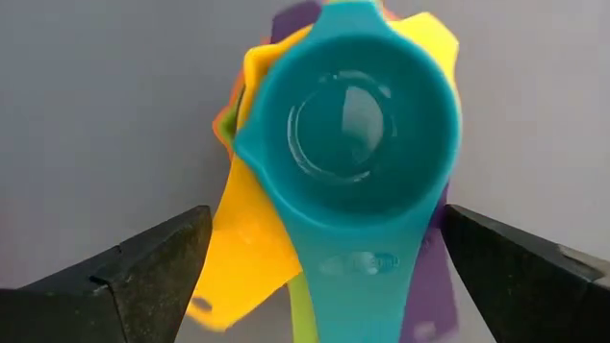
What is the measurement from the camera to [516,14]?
0.190 m

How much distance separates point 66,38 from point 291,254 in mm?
163

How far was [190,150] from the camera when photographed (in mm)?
161

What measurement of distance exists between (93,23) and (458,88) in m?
0.202

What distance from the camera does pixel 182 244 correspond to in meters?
0.085

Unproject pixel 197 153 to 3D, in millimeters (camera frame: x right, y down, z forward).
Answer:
(-55, -9, 161)

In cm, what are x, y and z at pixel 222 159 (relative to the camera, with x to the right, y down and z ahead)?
(-4.2, -0.6, 16.2)

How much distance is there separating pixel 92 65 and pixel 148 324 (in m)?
0.147

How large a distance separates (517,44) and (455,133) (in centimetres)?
14.3

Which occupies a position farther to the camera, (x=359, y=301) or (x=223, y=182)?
(x=223, y=182)

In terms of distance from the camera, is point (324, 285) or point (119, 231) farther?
point (119, 231)

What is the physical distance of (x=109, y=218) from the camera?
153mm

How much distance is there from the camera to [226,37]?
169 mm

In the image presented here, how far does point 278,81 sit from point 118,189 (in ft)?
0.372

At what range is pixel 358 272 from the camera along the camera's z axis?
0.097 meters

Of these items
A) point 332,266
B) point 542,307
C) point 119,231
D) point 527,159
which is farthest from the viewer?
point 527,159

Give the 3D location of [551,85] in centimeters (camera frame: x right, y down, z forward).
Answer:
(14.9, -5.2, 18.7)

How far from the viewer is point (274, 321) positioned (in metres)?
0.155

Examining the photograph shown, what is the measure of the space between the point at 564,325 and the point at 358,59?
81 mm

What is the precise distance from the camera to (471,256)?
0.091 m

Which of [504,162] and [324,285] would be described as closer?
[324,285]

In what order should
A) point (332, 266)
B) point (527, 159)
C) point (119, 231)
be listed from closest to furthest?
point (332, 266) → point (119, 231) → point (527, 159)

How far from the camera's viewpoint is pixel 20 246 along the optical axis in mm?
148
